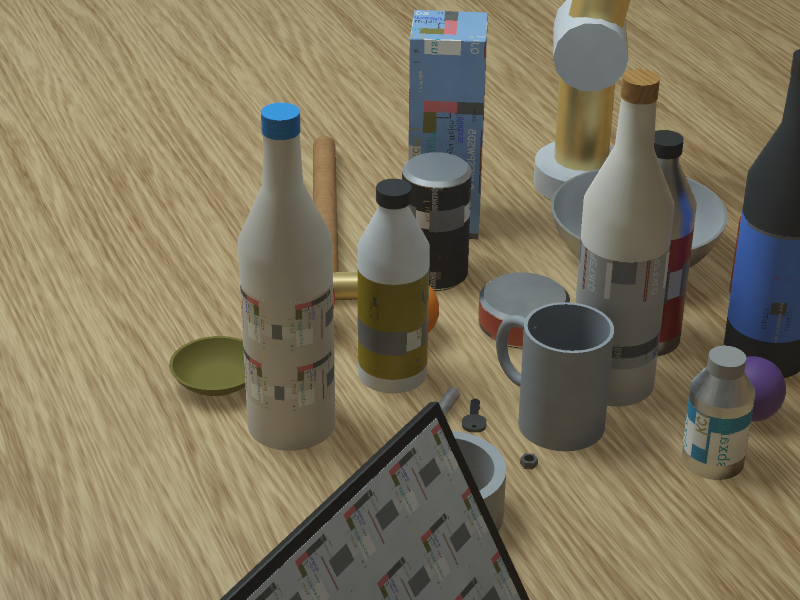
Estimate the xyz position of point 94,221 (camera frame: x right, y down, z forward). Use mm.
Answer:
(-318, -82, 1708)

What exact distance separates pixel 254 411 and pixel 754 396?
1.361 ft

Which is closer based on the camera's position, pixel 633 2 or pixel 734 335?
pixel 734 335

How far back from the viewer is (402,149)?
1846 mm

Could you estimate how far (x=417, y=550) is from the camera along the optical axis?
3.649ft

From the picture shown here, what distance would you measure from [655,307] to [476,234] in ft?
1.04

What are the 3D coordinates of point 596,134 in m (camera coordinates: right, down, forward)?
(0.205, -0.173, 1.714)

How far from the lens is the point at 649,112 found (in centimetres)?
131.8

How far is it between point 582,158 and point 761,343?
34.8 centimetres

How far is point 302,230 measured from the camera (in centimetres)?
129.1

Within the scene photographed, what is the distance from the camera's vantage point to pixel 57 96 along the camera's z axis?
1951 millimetres

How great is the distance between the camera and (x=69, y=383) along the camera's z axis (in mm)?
1471

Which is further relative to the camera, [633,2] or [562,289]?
[633,2]

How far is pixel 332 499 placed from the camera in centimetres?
106.2

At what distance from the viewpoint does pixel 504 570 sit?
1177mm

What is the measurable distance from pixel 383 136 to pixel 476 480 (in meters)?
0.63

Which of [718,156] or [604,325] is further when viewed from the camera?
[718,156]
